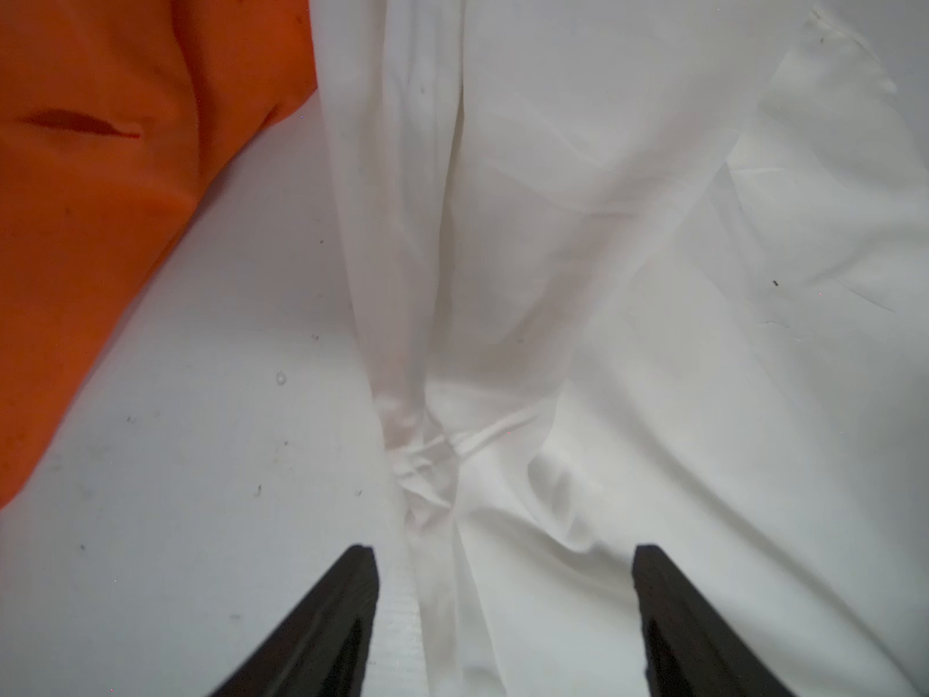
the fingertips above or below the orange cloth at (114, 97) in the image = below
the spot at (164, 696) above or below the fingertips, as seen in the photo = below
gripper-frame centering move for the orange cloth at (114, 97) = left by 13.8 centimetres, up by 9.8 centimetres
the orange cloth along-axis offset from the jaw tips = 9.5 centimetres
